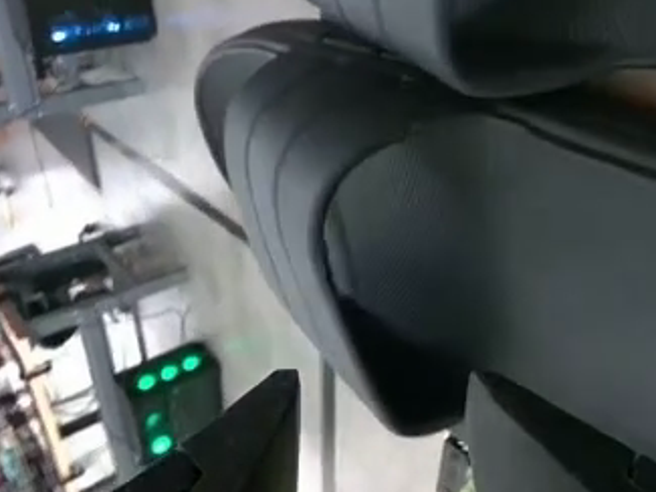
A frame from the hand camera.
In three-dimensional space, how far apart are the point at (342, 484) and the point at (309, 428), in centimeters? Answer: 26.5 centimeters
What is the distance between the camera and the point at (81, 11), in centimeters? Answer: 252.0 centimeters
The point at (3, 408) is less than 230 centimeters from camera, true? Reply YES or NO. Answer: NO
